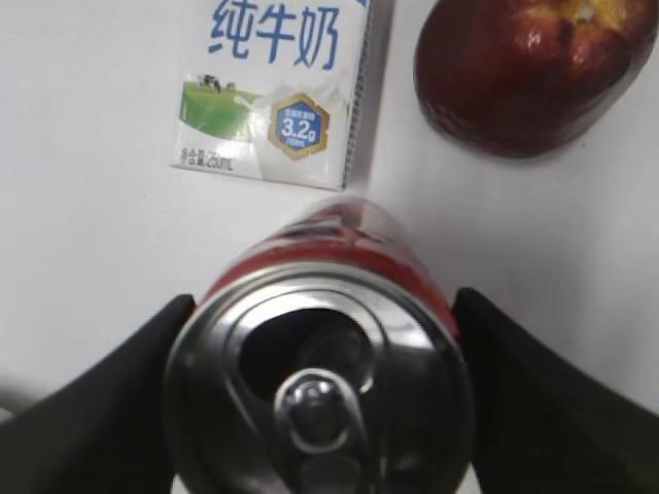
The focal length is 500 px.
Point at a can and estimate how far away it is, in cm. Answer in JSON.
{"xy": [316, 375], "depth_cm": 8.3}
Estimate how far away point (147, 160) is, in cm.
22.1
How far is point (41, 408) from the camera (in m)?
0.07
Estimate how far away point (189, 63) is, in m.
0.17
